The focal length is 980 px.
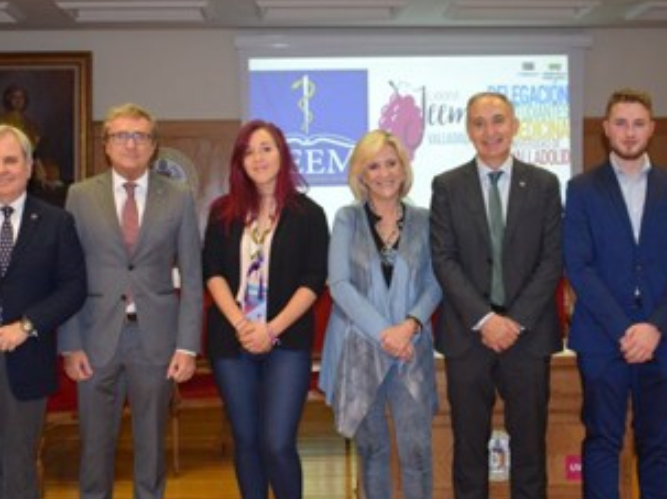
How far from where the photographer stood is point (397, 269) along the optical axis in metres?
3.37

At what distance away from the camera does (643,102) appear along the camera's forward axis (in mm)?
3272

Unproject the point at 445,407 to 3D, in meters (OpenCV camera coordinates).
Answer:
(0.43, 0.61, 3.79)

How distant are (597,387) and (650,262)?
450 millimetres

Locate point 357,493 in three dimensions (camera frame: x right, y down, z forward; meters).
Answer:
(0.10, 1.05, 4.23)

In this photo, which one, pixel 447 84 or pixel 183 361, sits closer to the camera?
pixel 183 361

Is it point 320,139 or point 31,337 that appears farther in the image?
point 320,139

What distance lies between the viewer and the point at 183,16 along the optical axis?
8.11m

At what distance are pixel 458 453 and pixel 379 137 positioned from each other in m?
1.12

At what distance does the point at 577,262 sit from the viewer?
128 inches

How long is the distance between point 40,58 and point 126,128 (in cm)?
584

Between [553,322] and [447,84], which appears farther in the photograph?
[447,84]

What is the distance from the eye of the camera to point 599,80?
29.5 feet

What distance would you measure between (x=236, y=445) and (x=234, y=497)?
141 cm

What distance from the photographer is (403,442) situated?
11.3 feet

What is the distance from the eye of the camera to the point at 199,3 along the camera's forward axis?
25.1ft

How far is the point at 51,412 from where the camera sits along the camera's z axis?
16.0 ft

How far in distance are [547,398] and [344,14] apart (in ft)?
17.7

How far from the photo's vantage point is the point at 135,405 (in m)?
3.36

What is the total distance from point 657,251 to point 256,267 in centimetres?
133

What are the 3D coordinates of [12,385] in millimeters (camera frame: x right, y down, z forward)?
(-1039, 441, 3163)
